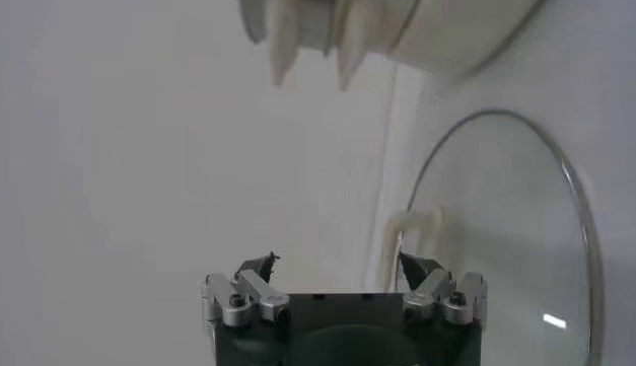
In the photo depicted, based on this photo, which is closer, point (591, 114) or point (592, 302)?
point (592, 302)

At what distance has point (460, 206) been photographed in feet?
1.034

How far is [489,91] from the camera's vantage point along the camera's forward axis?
294mm

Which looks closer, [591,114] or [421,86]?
[591,114]

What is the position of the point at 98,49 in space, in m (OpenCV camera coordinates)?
(-0.375, -0.229, 0.568)

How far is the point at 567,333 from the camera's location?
0.171m

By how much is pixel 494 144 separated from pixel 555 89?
2.59 inches

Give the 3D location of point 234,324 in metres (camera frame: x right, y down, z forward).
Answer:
(-0.036, 0.062, 0.144)

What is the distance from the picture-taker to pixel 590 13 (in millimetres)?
200

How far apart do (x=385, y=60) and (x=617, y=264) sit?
53.5 cm

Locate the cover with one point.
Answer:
(500,260)

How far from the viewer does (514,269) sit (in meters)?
0.224

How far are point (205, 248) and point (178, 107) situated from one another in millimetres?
249

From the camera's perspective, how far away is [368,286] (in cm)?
57.0

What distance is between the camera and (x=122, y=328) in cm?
55.6

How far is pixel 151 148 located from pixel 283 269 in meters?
0.309

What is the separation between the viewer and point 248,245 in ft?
1.937
